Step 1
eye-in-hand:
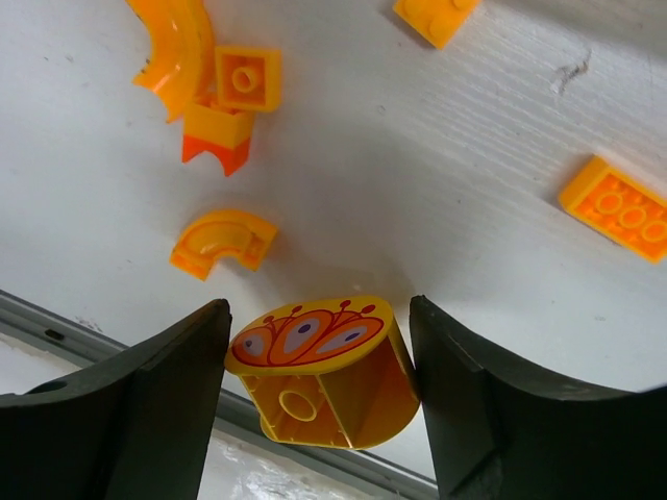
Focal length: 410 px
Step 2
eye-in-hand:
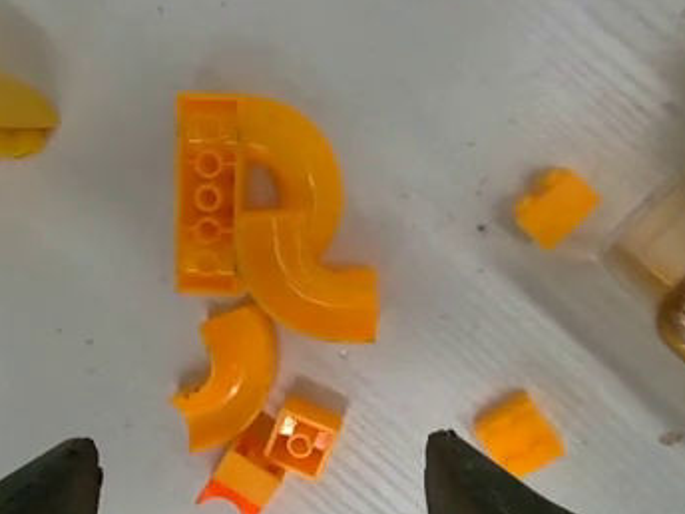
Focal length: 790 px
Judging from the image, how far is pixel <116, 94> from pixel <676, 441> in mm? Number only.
164
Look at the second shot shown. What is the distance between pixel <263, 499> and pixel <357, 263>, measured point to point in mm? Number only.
64
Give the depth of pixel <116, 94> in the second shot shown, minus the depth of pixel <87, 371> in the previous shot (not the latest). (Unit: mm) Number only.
111
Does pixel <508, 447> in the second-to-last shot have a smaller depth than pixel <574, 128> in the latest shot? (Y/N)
Y
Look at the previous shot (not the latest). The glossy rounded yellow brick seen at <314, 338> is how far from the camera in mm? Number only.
126
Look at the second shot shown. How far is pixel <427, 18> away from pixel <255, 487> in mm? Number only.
119
